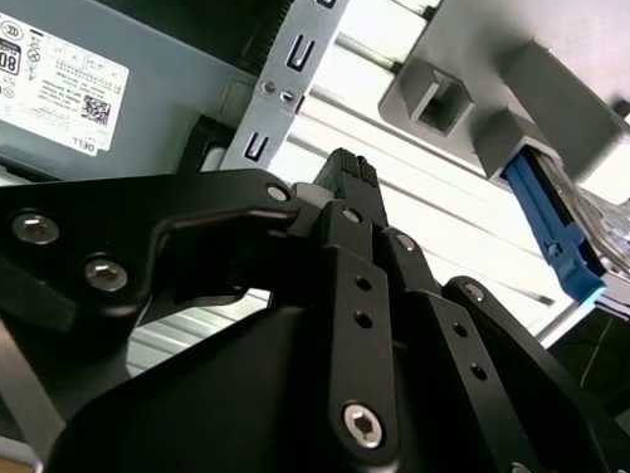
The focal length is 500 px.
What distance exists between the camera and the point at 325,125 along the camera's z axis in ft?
1.170

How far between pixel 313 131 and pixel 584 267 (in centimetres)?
20.3

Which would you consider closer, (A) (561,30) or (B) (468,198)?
(A) (561,30)

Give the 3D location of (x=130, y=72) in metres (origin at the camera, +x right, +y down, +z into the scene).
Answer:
(-0.068, -0.060, 0.179)

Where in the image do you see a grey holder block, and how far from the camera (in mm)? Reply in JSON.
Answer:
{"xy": [571, 105], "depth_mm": 243}

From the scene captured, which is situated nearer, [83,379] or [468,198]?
[83,379]

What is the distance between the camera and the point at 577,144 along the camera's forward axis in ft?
0.728

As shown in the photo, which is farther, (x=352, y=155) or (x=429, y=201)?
(x=429, y=201)

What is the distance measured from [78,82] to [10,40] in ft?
0.085

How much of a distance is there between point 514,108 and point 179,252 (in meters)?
0.303

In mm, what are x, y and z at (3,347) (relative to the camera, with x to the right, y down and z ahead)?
(-44, 16, 70)

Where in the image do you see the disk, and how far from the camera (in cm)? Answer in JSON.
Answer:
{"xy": [587, 245], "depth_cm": 23.9}

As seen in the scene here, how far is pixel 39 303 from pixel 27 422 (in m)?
0.016

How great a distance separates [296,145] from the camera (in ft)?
1.206

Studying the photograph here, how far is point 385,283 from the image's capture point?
0.100 m

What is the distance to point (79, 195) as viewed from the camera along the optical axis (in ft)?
0.275

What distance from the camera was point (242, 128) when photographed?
174 millimetres

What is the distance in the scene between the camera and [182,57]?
0.573 ft

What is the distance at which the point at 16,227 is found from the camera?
7.2 centimetres
